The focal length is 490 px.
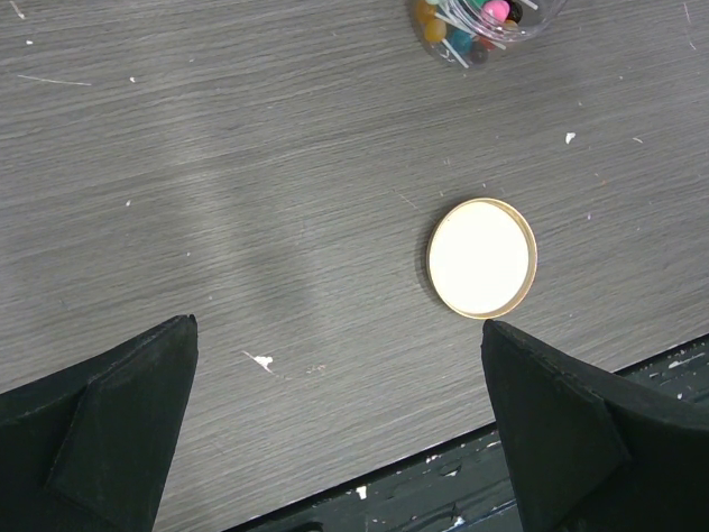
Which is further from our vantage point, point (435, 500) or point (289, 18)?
point (435, 500)

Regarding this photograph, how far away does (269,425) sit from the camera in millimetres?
316

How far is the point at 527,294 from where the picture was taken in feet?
1.20

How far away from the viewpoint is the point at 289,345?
0.32m

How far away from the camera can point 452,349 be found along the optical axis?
35.1 centimetres

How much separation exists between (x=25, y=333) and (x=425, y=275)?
0.25m

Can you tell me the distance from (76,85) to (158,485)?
25.0 cm

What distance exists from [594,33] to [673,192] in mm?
145

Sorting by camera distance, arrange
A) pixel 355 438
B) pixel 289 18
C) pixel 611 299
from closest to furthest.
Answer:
1. pixel 289 18
2. pixel 355 438
3. pixel 611 299

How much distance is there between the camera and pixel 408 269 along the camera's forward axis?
13.33 inches

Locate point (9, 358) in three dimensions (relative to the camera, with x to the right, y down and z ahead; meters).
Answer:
(-0.198, 0.053, 0.271)

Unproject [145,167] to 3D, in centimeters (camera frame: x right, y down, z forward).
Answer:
(-12.5, -5.9, 28.8)

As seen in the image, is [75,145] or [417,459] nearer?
[75,145]

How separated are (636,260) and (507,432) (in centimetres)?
33.2

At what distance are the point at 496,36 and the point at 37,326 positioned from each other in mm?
341

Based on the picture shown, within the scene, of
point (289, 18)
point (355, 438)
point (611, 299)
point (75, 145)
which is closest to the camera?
point (75, 145)

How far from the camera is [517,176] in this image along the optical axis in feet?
1.18

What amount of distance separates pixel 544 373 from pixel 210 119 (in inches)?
10.21

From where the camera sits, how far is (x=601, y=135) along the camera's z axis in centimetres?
38.0

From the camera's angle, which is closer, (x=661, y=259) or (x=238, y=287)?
(x=238, y=287)

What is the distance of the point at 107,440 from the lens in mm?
92

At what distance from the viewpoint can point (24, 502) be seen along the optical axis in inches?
2.70

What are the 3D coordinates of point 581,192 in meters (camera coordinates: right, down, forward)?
(0.176, -0.057, 0.376)
